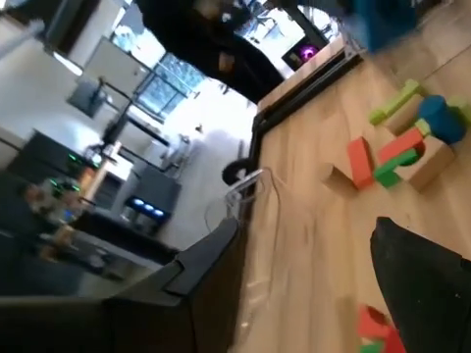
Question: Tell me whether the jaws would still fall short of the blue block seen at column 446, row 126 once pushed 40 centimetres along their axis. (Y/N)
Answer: N

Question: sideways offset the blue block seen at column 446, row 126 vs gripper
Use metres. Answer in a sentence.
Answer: Centering the tool tip on the blue block seen at column 446, row 126 calls for a sideways translation of 0.188 metres right.

